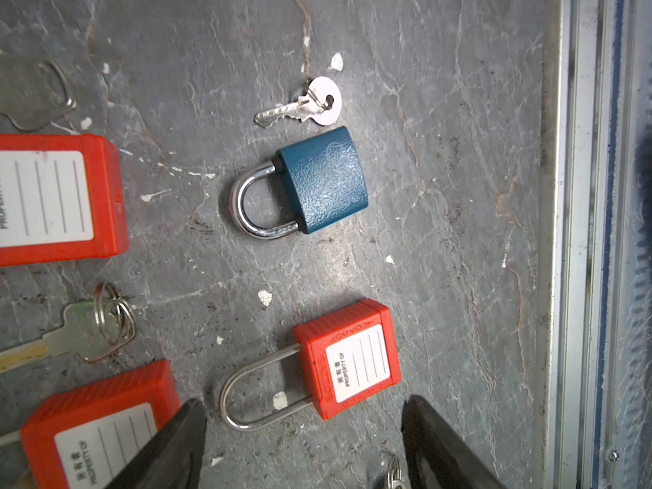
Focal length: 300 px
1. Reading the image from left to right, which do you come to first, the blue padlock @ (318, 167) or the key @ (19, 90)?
the key
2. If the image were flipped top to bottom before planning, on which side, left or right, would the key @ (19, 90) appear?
left
